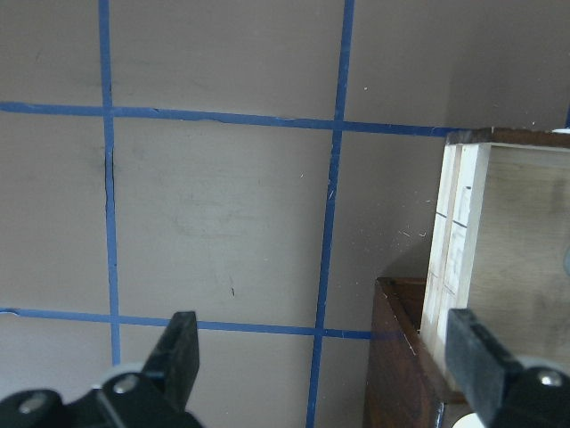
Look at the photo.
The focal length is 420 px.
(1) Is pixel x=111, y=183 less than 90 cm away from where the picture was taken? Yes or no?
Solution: yes
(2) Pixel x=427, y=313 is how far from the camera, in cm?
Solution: Approximately 34.2 cm.
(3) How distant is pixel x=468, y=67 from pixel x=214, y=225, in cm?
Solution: 30.9 cm or so.
